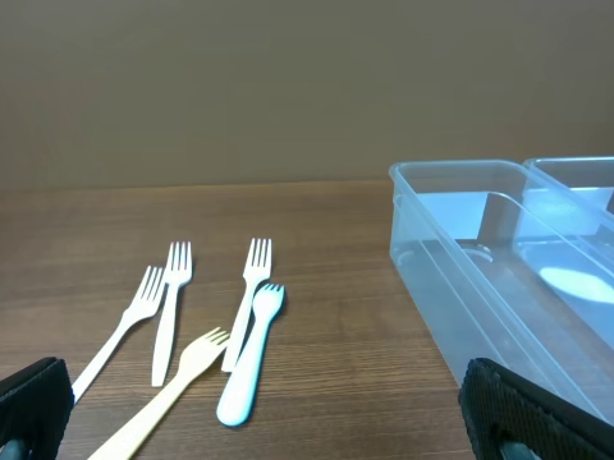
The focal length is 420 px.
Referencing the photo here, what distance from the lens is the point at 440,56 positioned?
1.844ft

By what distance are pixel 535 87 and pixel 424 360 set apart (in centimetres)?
46.1

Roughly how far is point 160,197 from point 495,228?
42.2 cm

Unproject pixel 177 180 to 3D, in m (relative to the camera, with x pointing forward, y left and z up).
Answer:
(0.602, 0.193, 0.073)

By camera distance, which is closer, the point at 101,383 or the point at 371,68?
the point at 101,383

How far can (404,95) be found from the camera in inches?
22.92

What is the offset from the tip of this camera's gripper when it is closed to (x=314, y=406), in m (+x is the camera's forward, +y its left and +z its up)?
(0.194, -0.014, -0.089)

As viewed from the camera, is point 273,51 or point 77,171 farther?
point 77,171

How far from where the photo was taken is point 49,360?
8.4 cm

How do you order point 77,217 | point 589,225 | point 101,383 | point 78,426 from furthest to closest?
1. point 77,217
2. point 589,225
3. point 101,383
4. point 78,426

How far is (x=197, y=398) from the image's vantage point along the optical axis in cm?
29.0

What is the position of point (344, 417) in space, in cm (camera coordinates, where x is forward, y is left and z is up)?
(28.3, -2.5, -12.7)

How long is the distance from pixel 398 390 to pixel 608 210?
331mm

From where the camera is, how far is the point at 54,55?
496 millimetres

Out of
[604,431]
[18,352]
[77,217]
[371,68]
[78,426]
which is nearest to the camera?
[604,431]

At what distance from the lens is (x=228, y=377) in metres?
0.307

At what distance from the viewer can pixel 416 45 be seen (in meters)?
0.550

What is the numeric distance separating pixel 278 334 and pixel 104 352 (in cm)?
14.2

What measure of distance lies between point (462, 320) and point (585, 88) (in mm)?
495

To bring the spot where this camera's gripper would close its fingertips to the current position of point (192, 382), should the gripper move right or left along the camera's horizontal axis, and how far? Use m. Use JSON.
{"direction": "left", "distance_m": 0.076}

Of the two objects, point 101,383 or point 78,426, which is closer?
point 78,426

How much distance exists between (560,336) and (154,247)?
15.78 inches

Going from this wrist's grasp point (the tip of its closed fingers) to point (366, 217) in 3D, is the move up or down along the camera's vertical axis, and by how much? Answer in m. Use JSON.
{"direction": "up", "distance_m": 0.049}

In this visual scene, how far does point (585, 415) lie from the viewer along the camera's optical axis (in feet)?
0.229

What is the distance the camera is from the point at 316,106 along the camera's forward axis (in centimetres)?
57.4

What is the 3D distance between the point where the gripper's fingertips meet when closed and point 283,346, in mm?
250

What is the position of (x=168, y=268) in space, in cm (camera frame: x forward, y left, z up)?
(42.0, 14.4, -4.1)
